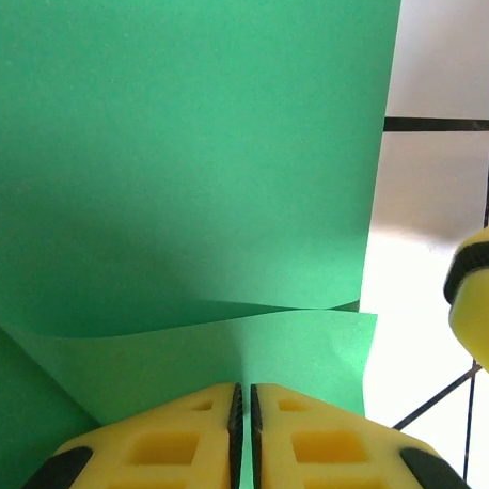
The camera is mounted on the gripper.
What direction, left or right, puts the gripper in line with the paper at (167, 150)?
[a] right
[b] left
[b]
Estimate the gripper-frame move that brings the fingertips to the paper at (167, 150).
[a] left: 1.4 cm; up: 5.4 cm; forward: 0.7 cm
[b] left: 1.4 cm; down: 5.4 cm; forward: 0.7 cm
[a]
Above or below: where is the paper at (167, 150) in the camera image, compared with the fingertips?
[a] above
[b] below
[a]
